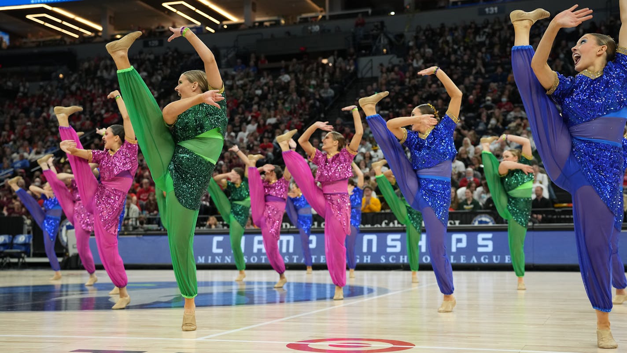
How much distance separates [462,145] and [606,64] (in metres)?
11.1

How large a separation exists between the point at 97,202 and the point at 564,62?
46.9ft

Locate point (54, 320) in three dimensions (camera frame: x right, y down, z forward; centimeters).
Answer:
(-211, 118, 506)

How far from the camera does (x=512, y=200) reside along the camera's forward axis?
7.88 meters

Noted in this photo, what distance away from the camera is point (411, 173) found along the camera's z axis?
568cm

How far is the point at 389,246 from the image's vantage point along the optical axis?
40.2 ft

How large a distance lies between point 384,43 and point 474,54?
356 cm

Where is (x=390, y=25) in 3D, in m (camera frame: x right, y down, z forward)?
(2.81, -5.47, 22.53)

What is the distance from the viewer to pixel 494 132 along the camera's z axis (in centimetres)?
1522

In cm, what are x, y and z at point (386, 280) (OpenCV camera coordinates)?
(110, 157, 934)

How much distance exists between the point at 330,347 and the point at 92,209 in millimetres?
3984

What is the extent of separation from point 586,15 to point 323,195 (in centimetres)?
387

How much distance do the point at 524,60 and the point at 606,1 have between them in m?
18.4

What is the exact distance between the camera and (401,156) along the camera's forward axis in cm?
564

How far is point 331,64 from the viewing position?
21750mm

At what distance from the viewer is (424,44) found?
2034 cm

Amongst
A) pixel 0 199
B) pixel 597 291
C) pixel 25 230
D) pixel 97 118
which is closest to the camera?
pixel 597 291

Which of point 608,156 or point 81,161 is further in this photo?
point 81,161

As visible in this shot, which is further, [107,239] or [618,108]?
[107,239]

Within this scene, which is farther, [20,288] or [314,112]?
[314,112]

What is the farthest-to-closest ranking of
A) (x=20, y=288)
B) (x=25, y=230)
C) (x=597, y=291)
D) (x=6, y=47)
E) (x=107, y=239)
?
1. (x=6, y=47)
2. (x=25, y=230)
3. (x=20, y=288)
4. (x=107, y=239)
5. (x=597, y=291)

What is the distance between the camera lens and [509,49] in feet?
62.5

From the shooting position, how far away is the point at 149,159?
4.44 metres
